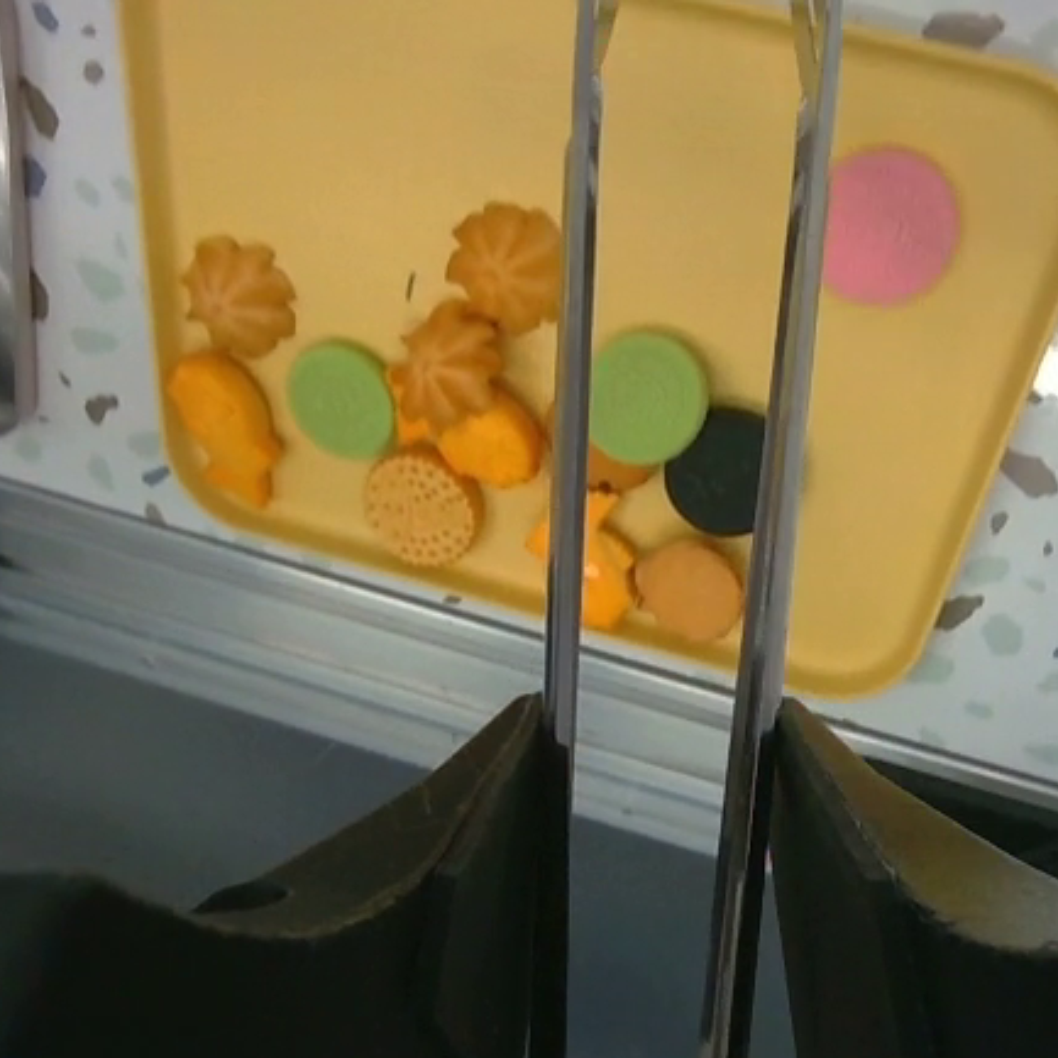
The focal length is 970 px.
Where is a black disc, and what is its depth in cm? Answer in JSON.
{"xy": [709, 482], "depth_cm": 33.5}
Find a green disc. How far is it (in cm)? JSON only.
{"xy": [340, 401], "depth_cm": 35.5}
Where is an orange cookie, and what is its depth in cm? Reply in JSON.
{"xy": [421, 507], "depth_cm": 36.7}
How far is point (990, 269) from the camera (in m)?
0.29
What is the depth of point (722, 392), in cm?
33.0
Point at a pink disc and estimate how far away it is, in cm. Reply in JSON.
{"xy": [895, 226], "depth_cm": 28.6}
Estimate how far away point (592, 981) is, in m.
0.50
